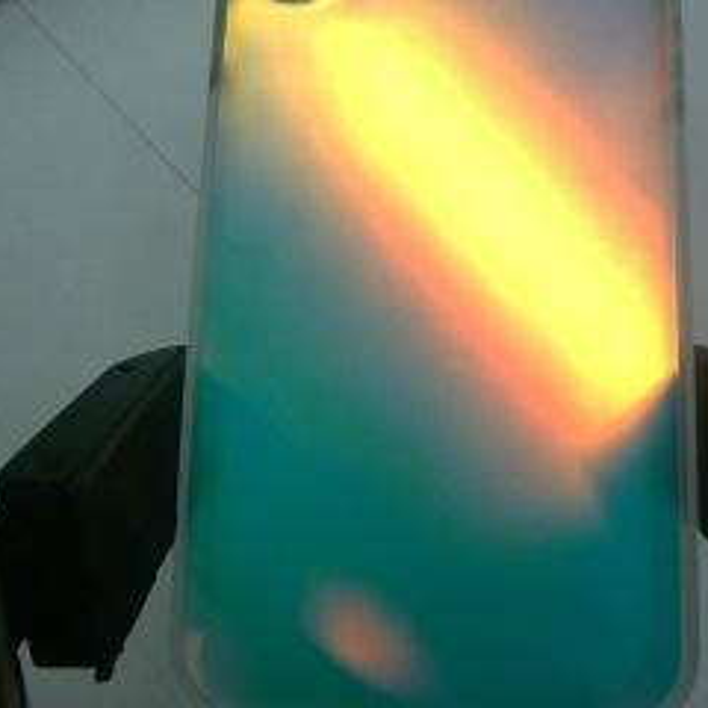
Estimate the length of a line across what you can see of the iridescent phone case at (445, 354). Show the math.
Physical span ~ 6.4 cm
Edge pixels: (190, 354), (691, 354)
Span in pixels = 691 - 190 = 501 px
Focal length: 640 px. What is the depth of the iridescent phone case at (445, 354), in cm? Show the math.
Distance from the camera = focal length * physical span / span in pixels = 640 * 6.4 / 501 = 8.2 cm
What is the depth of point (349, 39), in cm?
8.6
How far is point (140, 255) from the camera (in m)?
0.21
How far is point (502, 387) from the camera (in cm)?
8.1
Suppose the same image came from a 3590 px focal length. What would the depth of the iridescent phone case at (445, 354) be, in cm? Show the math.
Distance from the camera = focal length * physical span / span in pixels = 3590 * 6.4 / 501 = 45.9 cm
